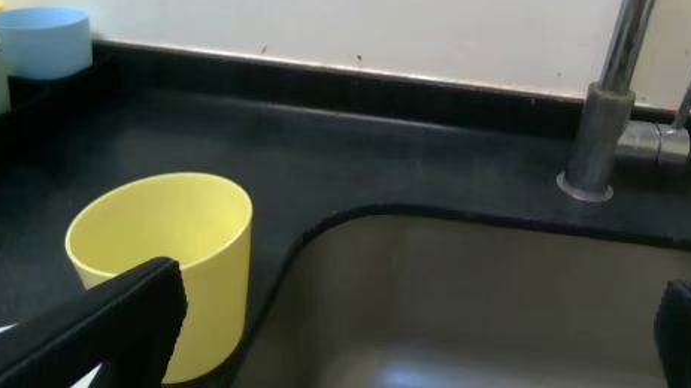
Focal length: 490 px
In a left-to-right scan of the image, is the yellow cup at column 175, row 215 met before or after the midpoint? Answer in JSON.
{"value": "before"}

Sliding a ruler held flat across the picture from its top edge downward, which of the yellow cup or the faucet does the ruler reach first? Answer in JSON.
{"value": "the faucet"}

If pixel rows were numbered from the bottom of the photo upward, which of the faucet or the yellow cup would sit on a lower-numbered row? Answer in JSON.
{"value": "the yellow cup"}

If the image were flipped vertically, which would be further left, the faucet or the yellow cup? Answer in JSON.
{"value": "the yellow cup"}

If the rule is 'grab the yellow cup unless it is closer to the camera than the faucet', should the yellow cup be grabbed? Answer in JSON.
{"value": "no"}

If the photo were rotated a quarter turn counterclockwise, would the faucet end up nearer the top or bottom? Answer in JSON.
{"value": "top"}

